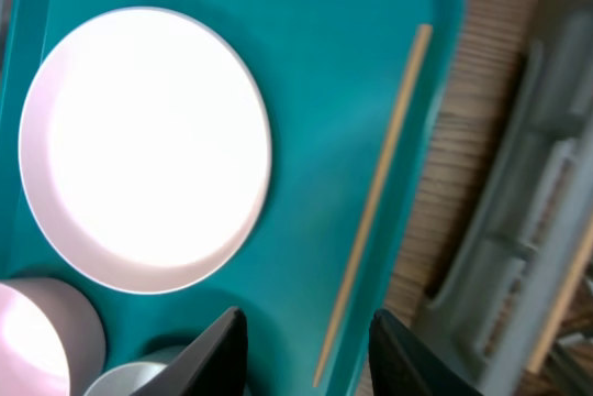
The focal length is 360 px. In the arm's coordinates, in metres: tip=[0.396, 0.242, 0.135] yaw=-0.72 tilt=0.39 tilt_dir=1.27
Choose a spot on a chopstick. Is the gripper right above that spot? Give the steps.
Chopstick: at (421, 43)
Going straight down, the gripper lands at: (343, 235)
Offset right in the picture ≈ 0.045 m
Offset up in the picture ≈ 0.118 m
Picture right, in the arm's axes = (cos(yaw), sin(yaw)) = (cos(-0.72), sin(-0.72)) = (0.752, -0.659)
Picture up, in the arm's axes = (-sin(yaw), cos(yaw)) = (0.659, 0.752)
Move = offset right × picture right + offset up × picture up = 0.045 × (0.752, -0.659) + 0.118 × (0.659, 0.752) = (0.112, 0.059) m
Target = tip + move = (0.396, 0.242) + (0.112, 0.059) = (0.508, 0.301) m
Length of the move = √(0.112² + 0.059²) = 0.127 m
Lined up (within 0.02 m)? 0.127 ≥ 0.02, so no
